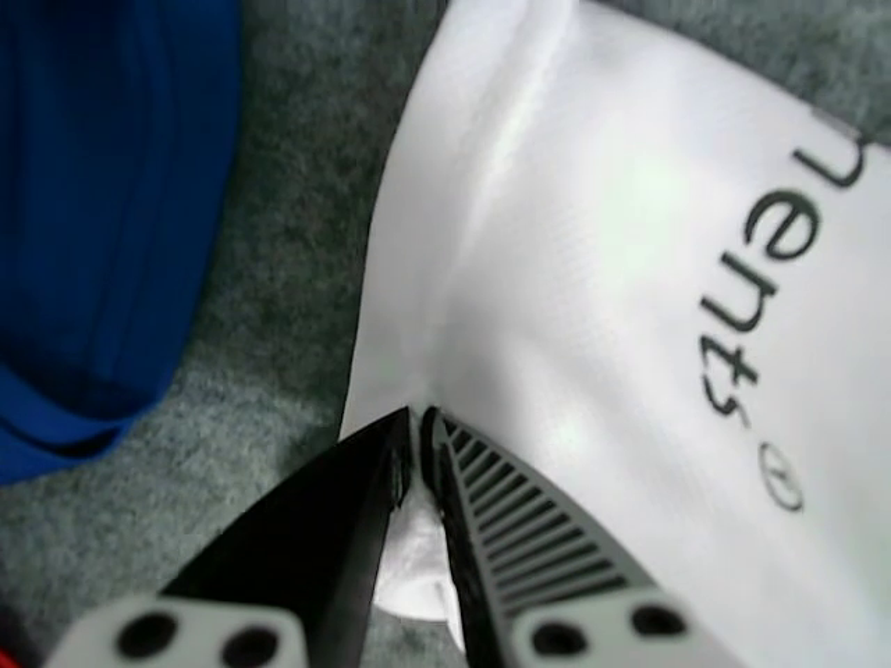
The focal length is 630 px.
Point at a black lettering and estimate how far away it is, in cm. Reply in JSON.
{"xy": [802, 209], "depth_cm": 11.8}
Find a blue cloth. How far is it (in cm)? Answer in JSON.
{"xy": [119, 89], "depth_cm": 10.9}
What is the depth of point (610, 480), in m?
0.126
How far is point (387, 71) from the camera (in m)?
0.114
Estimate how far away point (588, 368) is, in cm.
12.2
